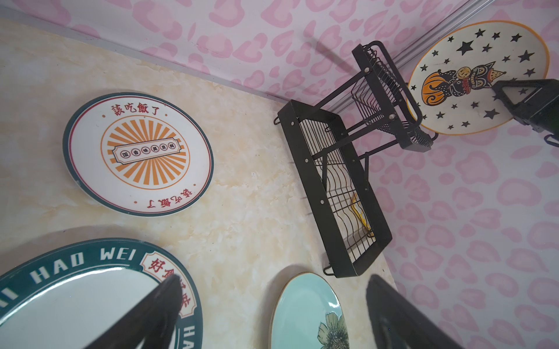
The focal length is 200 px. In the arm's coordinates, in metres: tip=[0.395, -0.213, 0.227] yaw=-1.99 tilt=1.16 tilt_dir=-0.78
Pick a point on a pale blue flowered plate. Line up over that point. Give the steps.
Pale blue flowered plate: at (307, 318)
Going straight down, the gripper lands at: (154, 300)
Offset right in the image ≈ 0.267 m
Offset up in the image ≈ -0.023 m
Image right, in the arm's axes = (cos(yaw), sin(yaw)) = (cos(-1.99), sin(-1.99)) = (-0.407, -0.913)
Image up, in the arm's axes = (-sin(yaw), cos(yaw)) = (0.913, -0.407)
Move = offset right × image right + offset up × image up = 0.267 × (-0.407, -0.913) + (-0.023) × (0.913, -0.407) = (-0.130, -0.234) m
Target = tip + move = (0.395, -0.213) + (-0.130, -0.234) = (0.265, -0.447) m
Length of the move = √((-0.130)² + (-0.234)²) = 0.268 m
Lined up to begin with (within 0.02 m)? 0.268 ≥ 0.02, so no
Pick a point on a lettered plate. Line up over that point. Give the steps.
Lettered plate: at (138, 156)
Going straight down, the gripper lands at: (154, 300)
Offset right in the image ≈ -0.070 m
Offset up in the image ≈ 0.162 m
Image right, in the arm's axes = (cos(yaw), sin(yaw)) = (cos(-1.99), sin(-1.99)) = (-0.407, -0.913)
Image up, in the arm's axes = (-sin(yaw), cos(yaw)) = (0.913, -0.407)
Move = offset right × image right + offset up × image up = -0.070 × (-0.407, -0.913) + 0.162 × (0.913, -0.407) = (0.176, -0.002) m
Target = tip + move = (0.395, -0.213) + (0.176, -0.002) = (0.571, -0.215) m
Length of the move = √(0.176² + (-0.002)²) = 0.176 m
Lined up to begin with (within 0.02 m)? 0.176 ≥ 0.02, so no
